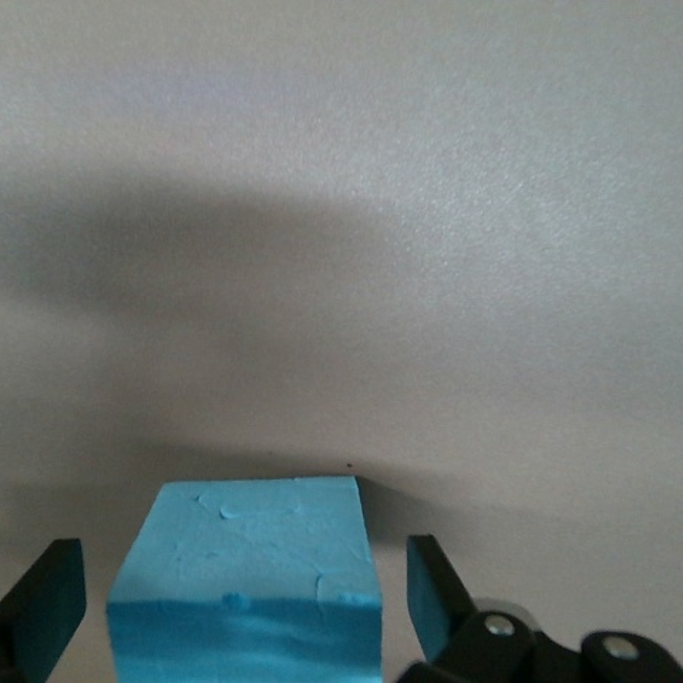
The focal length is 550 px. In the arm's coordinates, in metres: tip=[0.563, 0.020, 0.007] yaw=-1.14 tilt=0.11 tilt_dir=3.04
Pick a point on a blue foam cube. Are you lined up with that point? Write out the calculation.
Blue foam cube: pixel (244, 598)
Where the gripper would land: (246, 544)
Gap right in the image ≈ 0.005 m
Gap up in the image ≈ 0.018 m (measured in the arm's xy plane; from this camera angle, the point appears below the landing spot)
Image right, in the arm's axes = (cos(yaw), sin(yaw)) = (cos(-1.14), sin(-1.14)) = (0.418, -0.909)
Image up, in the arm's axes = (-sin(yaw), cos(yaw)) = (0.909, 0.418)
Move = gap right × image right + gap up × image up = 0.005 × (0.418, -0.909) + 0.018 × (0.909, 0.418) = (0.018, 0.003) m
Target = tip + move = (0.563, 0.020) + (0.018, 0.003) = (0.581, 0.023) m
Distance to move = √(0.018² + 0.003²) = 0.018 m
Lined up (within 0.02 m)? 0.018 < 0.02, so yes
